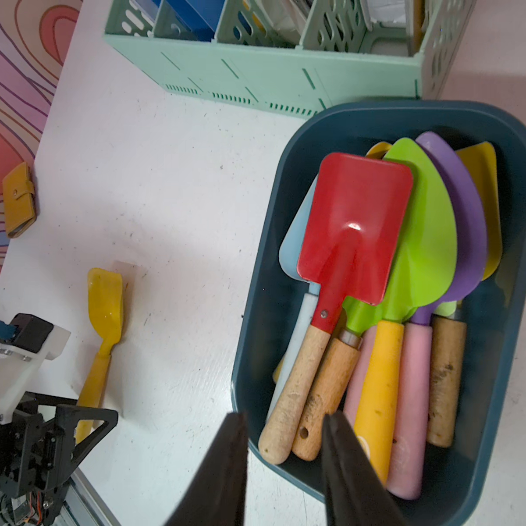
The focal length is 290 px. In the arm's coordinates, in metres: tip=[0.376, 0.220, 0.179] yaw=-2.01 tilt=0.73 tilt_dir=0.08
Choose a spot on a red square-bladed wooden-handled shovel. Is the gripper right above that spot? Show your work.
Red square-bladed wooden-handled shovel: pixel (353, 228)
Spot straight below the gripper: (366, 365)
Error right in the image ~ -0.002 m
Error up in the image ~ 0.091 m
Image right, in the arm's axes = (cos(yaw), sin(yaw)) = (cos(-2.01), sin(-2.01)) = (-0.425, -0.905)
Image up, in the arm's axes = (-sin(yaw), cos(yaw)) = (0.905, -0.425)
Move = error right * image right + error up * image up = -0.002 * (-0.425, -0.905) + 0.091 * (0.905, -0.425) = (0.083, -0.037) m
New position = tip + move = (0.376, 0.220) + (0.083, -0.037) = (0.459, 0.183) m
Length of the move = sqrt(0.083**2 + (-0.037)**2) = 0.091 m
Lined up (within 0.02 m)? 0.091 >= 0.02, so no
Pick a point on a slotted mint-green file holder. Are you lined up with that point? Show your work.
Slotted mint-green file holder: pixel (271, 77)
Spot straight below the gripper: (366, 365)
Error right in the image ~ -0.066 m
Error up in the image ~ 0.215 m
Image right, in the arm's axes = (cos(yaw), sin(yaw)) = (cos(-2.01), sin(-2.01)) = (-0.425, -0.905)
Image up, in the arm's axes = (-sin(yaw), cos(yaw)) = (0.905, -0.425)
Move = error right * image right + error up * image up = -0.066 * (-0.425, -0.905) + 0.215 * (0.905, -0.425) = (0.223, -0.032) m
New position = tip + move = (0.376, 0.220) + (0.223, -0.032) = (0.599, 0.188) m
Length of the move = sqrt(0.223**2 + (-0.032)**2) = 0.225 m
Lined up (within 0.02 m)? 0.225 >= 0.02, so no
